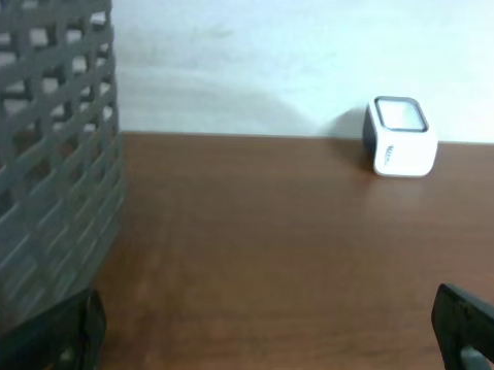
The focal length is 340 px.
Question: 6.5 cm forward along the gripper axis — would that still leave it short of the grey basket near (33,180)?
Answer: Yes.

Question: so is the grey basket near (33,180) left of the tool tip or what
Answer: Yes.

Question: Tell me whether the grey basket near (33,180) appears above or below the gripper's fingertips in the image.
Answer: Above.

